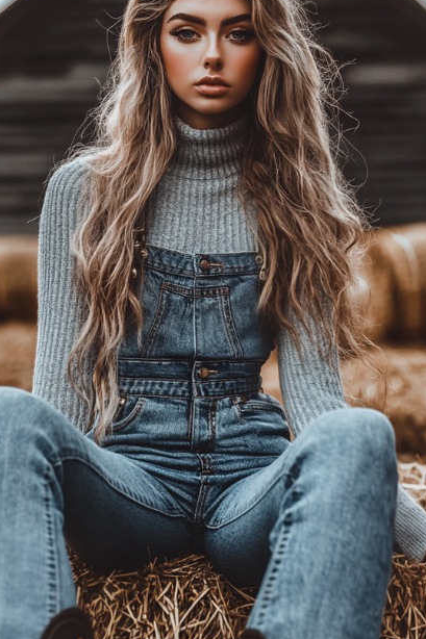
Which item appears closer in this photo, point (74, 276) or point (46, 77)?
point (74, 276)

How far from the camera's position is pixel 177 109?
210cm

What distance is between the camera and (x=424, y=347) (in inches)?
209

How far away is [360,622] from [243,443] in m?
0.54

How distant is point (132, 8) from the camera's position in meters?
2.08

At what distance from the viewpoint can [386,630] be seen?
1755 mm

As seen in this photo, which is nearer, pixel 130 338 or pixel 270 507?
pixel 270 507

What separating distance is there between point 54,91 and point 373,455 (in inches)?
263

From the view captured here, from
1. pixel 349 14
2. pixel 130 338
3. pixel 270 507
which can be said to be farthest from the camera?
pixel 349 14

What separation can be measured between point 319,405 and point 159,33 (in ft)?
3.02

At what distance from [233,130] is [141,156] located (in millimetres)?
221

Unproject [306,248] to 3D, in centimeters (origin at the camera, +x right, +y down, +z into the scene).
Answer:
(21, -16, 201)

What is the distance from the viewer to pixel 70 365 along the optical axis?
189 centimetres

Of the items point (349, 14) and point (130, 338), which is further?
point (349, 14)

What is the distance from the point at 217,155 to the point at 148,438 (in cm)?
67

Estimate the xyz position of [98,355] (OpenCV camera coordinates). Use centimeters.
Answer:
(-24, 8, 193)

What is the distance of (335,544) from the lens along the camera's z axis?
1.41 meters

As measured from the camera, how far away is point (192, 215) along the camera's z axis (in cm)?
203

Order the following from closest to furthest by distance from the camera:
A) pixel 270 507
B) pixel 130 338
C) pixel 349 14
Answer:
pixel 270 507 → pixel 130 338 → pixel 349 14

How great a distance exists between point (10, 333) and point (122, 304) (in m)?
3.97

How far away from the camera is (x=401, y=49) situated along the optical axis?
733 centimetres

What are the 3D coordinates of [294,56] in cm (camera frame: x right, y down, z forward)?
(19, -60, 206)

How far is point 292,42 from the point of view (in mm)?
2041
